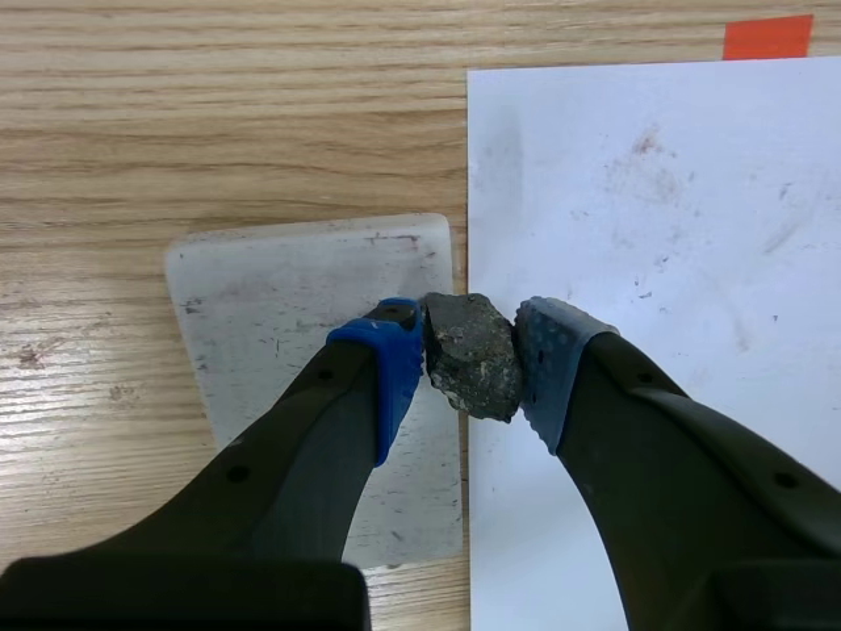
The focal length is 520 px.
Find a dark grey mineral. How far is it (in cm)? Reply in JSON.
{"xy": [471, 355], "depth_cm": 12.1}
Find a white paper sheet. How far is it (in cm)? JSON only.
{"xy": [664, 197], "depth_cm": 12.5}
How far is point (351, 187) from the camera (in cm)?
11.7
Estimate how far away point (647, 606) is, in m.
0.093
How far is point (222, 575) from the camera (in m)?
0.051
